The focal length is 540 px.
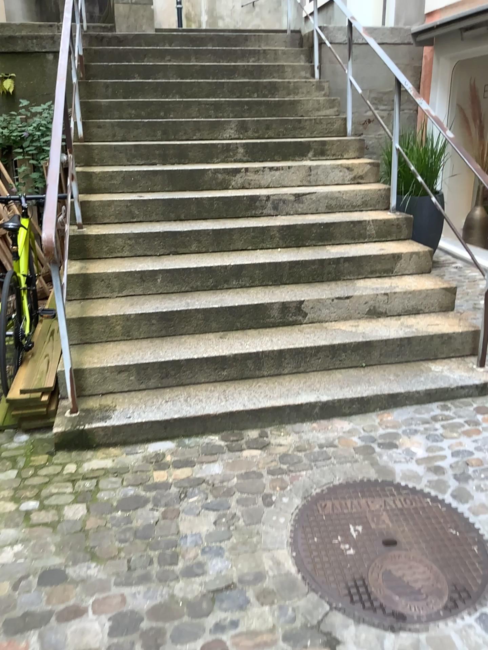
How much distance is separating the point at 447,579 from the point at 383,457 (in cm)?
69

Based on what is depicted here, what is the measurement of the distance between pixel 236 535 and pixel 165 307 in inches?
61.6

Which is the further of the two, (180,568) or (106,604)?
(180,568)

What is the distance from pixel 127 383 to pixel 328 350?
45.1 inches

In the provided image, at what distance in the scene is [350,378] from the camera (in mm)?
2975

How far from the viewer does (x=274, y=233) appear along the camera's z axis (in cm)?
375

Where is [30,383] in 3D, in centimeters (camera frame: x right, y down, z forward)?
(-107, 33, 271)

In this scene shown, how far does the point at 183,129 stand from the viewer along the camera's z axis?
4605 mm

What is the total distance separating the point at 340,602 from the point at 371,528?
0.37m

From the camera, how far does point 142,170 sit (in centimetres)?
412

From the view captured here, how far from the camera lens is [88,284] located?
3.28 m

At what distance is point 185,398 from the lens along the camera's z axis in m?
2.78

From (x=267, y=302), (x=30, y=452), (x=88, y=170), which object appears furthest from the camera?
(x=88, y=170)

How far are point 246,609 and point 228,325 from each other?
1719 millimetres

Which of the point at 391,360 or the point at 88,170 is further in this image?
the point at 88,170

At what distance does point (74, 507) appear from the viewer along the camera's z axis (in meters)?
2.19

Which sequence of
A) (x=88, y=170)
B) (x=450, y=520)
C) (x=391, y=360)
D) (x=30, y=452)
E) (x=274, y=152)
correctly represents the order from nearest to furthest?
(x=450, y=520)
(x=30, y=452)
(x=391, y=360)
(x=88, y=170)
(x=274, y=152)

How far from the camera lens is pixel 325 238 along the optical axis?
3762 mm

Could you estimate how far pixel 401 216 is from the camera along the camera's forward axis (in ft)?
13.2

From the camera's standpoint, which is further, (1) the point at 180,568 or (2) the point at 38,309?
(2) the point at 38,309

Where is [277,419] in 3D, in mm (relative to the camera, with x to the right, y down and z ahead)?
(175, 518, 2770)

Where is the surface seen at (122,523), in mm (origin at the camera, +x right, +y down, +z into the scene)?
(-471, 800, 2107)

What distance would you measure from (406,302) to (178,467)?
5.78 ft
